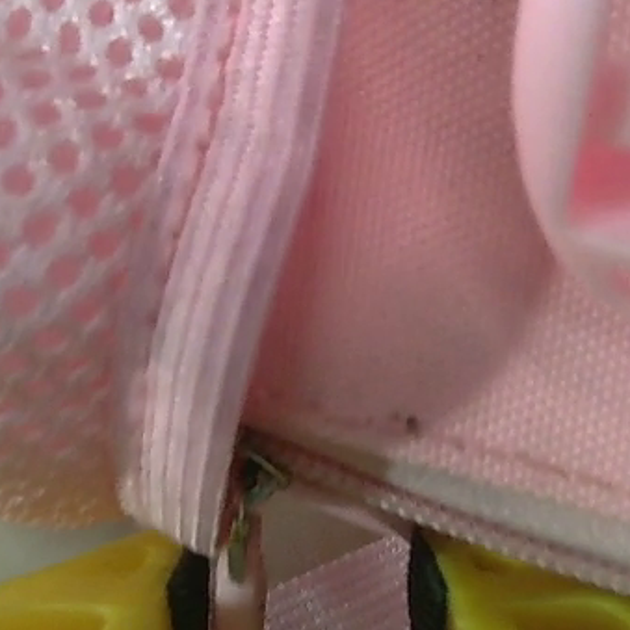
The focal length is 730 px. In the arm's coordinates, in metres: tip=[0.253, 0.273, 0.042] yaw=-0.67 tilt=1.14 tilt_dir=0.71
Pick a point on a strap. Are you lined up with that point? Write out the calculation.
Strap: pixel (316, 629)
Spot straight below the gripper: (311, 561)
Error right in the picture ≈ 0.014 m
Error up in the picture ≈ 0.000 m
Picture right, in the arm's axes = (cos(yaw), sin(yaw)) = (cos(-0.67), sin(-0.67)) = (0.784, -0.621)
Picture up, in the arm's axes = (-sin(yaw), cos(yaw)) = (0.621, 0.784)
Move = error right · picture right + error up · picture up = 0.014 · (0.784, -0.621) + 0.000 · (0.621, 0.784) = (0.011, -0.009) m
Target = tip + move = (0.253, 0.273) + (0.011, -0.009) = (0.264, 0.264) m
Distance to move = √(0.011² + (-0.009)²) = 0.014 m
Lined up (within 0.02 m)? 0.014 < 0.02, so yes
